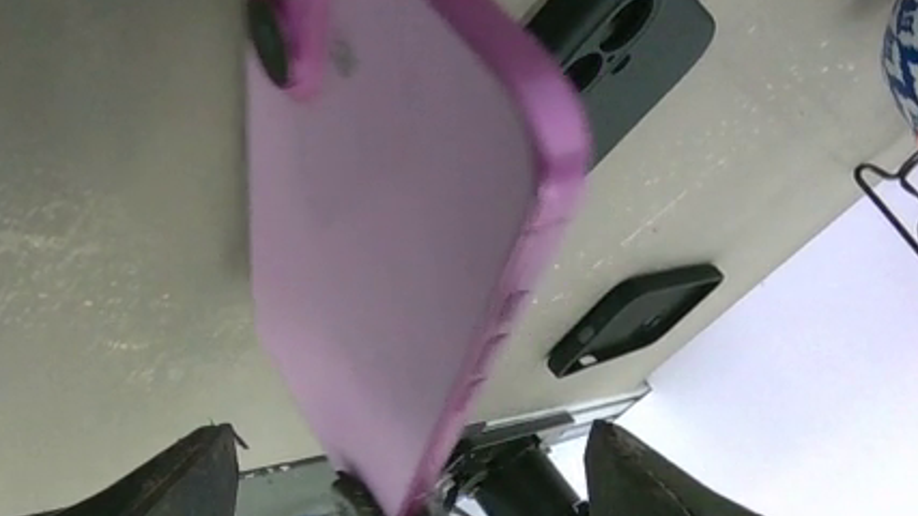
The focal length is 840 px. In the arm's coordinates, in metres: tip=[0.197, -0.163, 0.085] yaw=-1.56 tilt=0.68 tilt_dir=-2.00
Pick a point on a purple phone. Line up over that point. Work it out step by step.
Purple phone: at (422, 145)
Going straight down, the gripper lands at: (196, 164)
Error right in the image ≈ 0.017 m
Error up in the image ≈ 0.055 m
Image right, in the arm's axes = (cos(yaw), sin(yaw)) = (cos(-1.56), sin(-1.56)) = (0.011, -1.000)
Image up, in the arm's axes = (-sin(yaw), cos(yaw)) = (1.000, 0.011)
Move = error right × image right + error up × image up = 0.017 × (0.011, -1.000) + 0.055 × (1.000, 0.011) = (0.055, -0.016) m
Target = tip + move = (0.197, -0.163) + (0.055, -0.016) = (0.252, -0.179) m
Length of the move = √(0.055² + (-0.016)²) = 0.057 m
Lined up before the move (within 0.02 m)? 0.057 ≥ 0.02, so no
